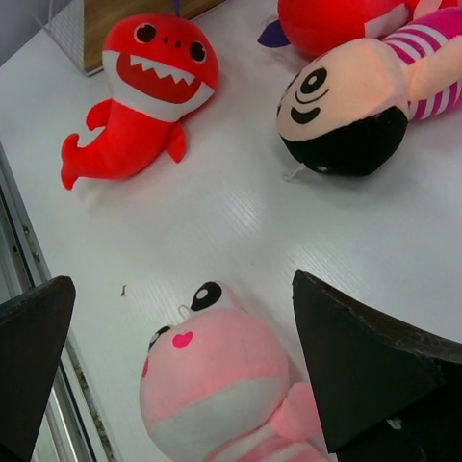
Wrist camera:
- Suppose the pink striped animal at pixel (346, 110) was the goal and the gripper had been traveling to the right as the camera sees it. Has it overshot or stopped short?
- stopped short
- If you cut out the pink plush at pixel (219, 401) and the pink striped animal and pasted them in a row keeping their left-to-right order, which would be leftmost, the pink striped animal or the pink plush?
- the pink plush
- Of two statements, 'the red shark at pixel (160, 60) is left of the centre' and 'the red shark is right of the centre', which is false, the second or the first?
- the second
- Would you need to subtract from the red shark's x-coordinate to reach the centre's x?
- no
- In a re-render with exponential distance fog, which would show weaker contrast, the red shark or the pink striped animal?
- the red shark
